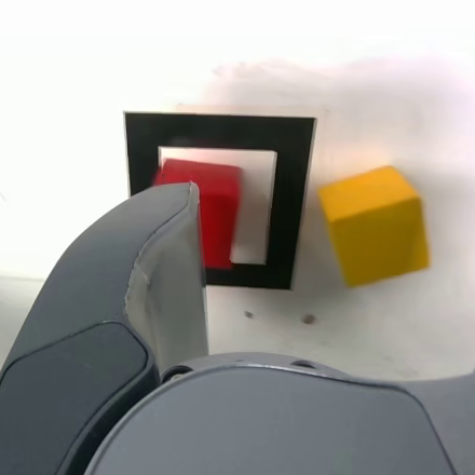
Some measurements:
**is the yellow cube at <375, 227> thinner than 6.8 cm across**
Yes

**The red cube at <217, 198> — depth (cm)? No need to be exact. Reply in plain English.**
The red cube at <217, 198> appears at a camera distance of 19 cm.

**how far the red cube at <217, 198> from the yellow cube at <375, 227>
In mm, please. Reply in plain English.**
The distance of the red cube at <217, 198> from the yellow cube at <375, 227> is about 74 mm.

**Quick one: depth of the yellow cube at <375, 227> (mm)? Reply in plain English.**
From the lens, the yellow cube at <375, 227> is about 193 mm away.

